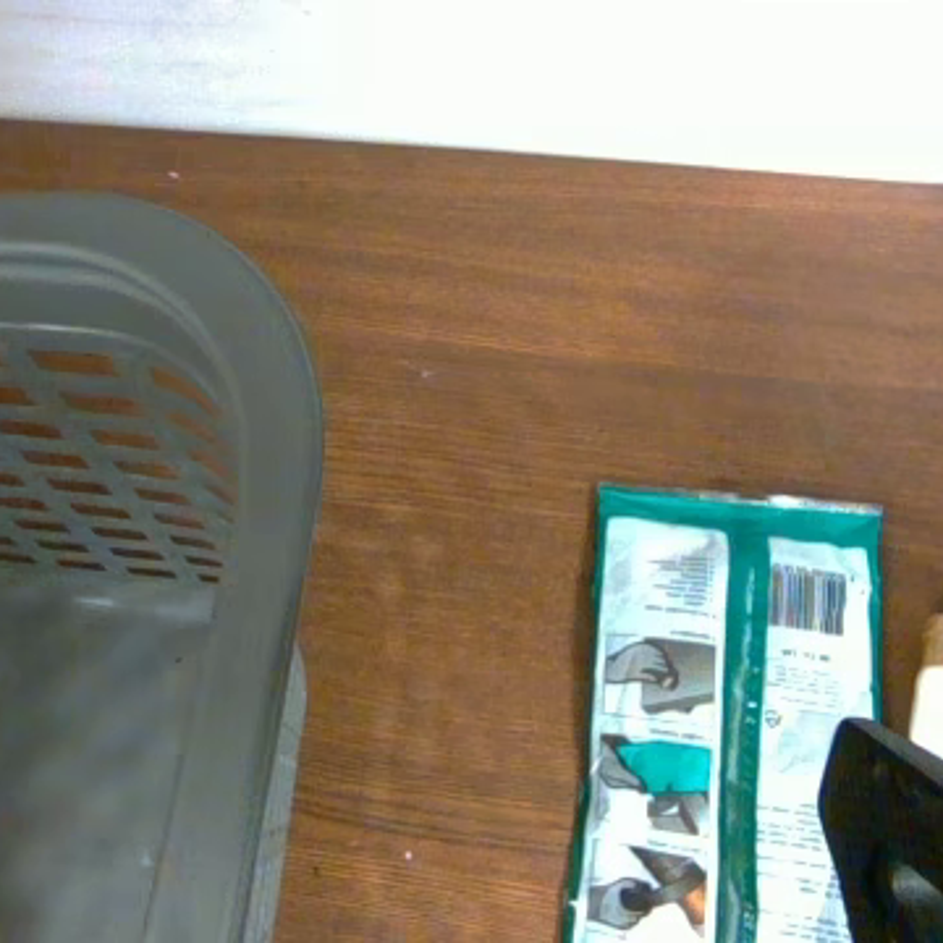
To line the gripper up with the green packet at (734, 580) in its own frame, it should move 6 inches to the right and 6 inches down.
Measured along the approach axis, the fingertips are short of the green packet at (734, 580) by 11 inches.
